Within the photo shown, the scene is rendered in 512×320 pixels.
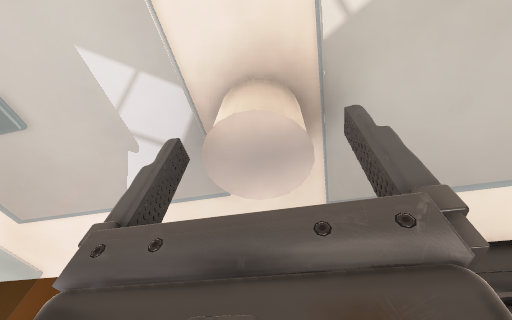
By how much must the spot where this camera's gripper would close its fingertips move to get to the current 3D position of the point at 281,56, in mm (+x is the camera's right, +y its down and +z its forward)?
(18, -65, 23)

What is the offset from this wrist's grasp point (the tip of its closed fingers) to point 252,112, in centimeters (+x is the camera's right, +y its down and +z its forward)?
(-0.5, -1.2, -1.7)

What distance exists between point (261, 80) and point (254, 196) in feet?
0.311

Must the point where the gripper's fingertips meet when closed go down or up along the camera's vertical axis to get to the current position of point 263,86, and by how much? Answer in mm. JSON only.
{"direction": "up", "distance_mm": 40}

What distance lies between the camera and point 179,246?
0.219ft

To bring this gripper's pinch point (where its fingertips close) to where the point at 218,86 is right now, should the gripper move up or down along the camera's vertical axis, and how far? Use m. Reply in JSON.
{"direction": "up", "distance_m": 0.047}

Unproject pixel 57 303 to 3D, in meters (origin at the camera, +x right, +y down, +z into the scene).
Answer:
(-0.053, 0.039, 0.060)

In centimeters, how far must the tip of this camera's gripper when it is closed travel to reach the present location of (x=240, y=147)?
1.6

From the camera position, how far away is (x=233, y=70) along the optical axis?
0.606ft

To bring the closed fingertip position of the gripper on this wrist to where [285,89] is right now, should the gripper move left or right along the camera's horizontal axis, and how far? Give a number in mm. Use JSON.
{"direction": "right", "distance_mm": 22}

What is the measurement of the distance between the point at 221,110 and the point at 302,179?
80 mm

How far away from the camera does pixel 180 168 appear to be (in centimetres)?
15.1

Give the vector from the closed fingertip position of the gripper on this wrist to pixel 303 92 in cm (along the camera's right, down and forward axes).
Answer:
(3.9, -4.2, 4.0)

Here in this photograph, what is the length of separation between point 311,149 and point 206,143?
71mm

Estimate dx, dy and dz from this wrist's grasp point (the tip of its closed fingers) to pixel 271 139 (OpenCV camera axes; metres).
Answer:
(0.008, 0.003, -0.006)

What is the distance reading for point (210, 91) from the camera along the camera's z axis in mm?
196

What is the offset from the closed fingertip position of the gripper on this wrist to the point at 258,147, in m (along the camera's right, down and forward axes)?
(-0.001, 0.008, -0.002)

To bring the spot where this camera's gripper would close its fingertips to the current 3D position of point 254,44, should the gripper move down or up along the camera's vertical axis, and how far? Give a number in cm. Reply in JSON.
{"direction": "up", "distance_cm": 7.2}

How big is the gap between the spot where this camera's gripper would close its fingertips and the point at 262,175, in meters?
0.032

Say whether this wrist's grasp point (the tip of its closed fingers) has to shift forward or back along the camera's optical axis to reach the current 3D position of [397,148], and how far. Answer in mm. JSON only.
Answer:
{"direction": "back", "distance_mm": 56}
